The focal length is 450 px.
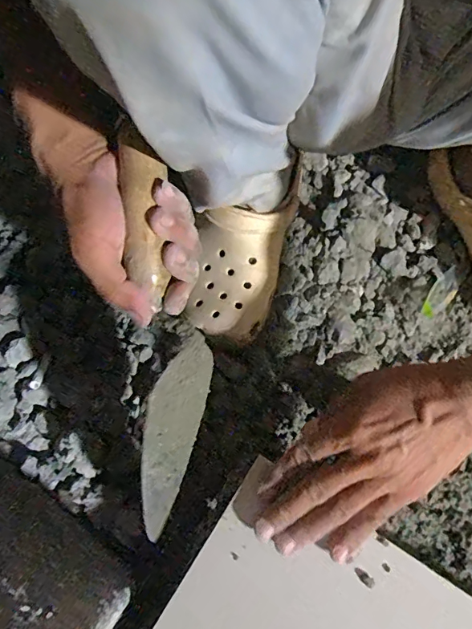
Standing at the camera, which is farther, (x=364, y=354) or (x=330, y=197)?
(x=330, y=197)

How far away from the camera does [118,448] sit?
1.431 ft

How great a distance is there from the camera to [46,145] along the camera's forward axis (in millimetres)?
310

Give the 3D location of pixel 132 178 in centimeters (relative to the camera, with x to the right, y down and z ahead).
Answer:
(-7.3, -9.6, 31.9)

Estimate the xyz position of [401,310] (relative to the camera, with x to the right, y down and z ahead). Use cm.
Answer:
(17.6, -0.4, 47.9)

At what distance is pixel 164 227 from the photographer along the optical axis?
31.3 centimetres

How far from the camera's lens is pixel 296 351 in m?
0.470

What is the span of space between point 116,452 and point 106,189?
25.0cm

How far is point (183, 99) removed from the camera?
0.615 ft

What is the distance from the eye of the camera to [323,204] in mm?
513

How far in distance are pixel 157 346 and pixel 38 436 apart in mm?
147

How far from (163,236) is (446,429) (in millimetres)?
234

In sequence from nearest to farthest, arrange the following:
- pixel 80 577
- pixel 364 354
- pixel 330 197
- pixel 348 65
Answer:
pixel 348 65, pixel 80 577, pixel 364 354, pixel 330 197

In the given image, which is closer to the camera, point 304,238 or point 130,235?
point 130,235

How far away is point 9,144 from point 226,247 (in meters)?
0.318

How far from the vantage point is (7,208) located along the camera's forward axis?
52.0cm

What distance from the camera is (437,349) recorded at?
1.515 feet

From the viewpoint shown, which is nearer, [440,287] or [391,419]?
[391,419]

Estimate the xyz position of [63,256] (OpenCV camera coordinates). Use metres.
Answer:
(-0.189, -0.064, 0.495)

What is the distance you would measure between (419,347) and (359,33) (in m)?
0.322

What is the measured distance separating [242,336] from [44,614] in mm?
280

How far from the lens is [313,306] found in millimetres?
483

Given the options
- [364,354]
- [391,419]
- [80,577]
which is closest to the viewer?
[391,419]
